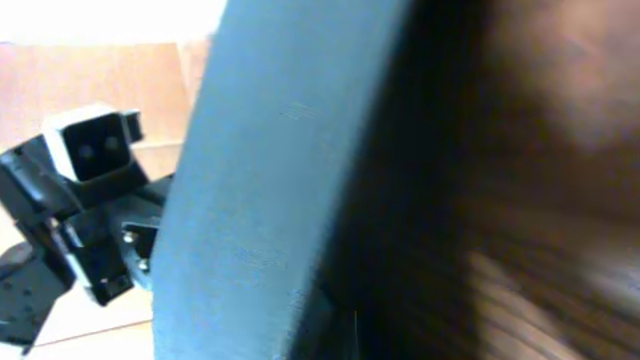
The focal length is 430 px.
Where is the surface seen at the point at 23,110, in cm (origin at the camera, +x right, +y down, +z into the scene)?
(-56.2, -13.1, 85.3)

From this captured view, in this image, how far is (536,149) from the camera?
71 mm

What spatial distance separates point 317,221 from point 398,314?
3.07 inches

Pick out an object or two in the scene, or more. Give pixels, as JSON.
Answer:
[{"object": "container lid", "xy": [270, 177]}]

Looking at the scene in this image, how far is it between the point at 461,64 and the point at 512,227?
1.34 inches

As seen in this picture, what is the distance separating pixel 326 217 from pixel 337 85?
2.4cm

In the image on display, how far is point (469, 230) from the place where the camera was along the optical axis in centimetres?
9.5

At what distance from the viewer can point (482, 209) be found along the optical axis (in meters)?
0.088

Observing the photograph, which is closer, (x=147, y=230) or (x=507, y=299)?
(x=507, y=299)

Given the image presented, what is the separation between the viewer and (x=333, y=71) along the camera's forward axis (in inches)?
3.22

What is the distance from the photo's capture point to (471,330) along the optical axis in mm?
102

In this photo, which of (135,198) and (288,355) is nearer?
(288,355)

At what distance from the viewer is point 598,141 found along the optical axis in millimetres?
60

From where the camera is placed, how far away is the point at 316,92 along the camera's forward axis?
0.086m

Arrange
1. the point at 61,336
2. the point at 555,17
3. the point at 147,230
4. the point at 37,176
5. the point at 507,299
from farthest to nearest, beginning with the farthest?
the point at 61,336, the point at 37,176, the point at 147,230, the point at 507,299, the point at 555,17

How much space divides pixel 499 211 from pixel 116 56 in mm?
952

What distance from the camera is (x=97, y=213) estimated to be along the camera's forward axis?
0.967 feet

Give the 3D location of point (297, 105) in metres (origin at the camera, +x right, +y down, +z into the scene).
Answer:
(-0.005, -0.016, 0.092)
